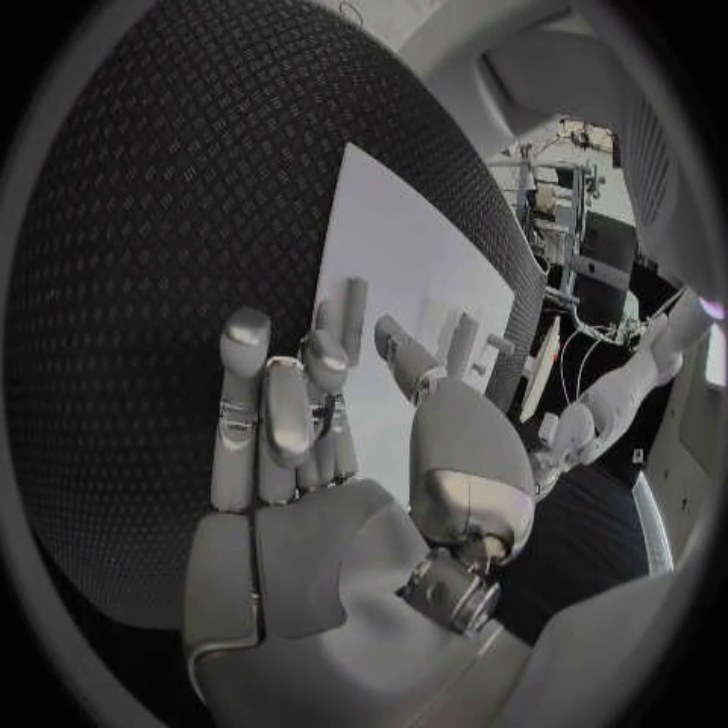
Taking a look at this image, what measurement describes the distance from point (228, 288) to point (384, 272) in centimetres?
11.1

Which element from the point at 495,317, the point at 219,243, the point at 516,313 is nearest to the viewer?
the point at 219,243

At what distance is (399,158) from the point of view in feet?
0.420

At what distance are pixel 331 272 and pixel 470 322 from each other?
14.9 cm

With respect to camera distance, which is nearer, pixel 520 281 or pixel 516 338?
pixel 520 281

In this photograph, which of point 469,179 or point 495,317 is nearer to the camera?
point 469,179

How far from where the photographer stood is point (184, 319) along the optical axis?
0.305ft

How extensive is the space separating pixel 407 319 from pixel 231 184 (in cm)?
15.8

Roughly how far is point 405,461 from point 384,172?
10.60 inches

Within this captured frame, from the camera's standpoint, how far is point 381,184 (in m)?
0.127

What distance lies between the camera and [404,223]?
0.148m

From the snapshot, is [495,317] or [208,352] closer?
[208,352]

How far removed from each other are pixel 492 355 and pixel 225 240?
0.408 m

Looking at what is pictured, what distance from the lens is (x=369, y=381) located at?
18.1cm

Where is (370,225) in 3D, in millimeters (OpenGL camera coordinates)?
(9, 79, -133)

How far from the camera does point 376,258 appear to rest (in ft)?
0.475

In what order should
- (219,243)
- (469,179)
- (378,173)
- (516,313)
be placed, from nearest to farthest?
(219,243), (378,173), (469,179), (516,313)

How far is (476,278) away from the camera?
0.227 m

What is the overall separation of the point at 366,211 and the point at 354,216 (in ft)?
0.034

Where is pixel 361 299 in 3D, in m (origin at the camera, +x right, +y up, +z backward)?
(0.002, 0.034, -0.131)

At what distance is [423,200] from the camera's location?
0.497ft

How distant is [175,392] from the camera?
0.328ft

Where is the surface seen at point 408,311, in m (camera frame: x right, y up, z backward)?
(0.045, 0.038, -0.179)
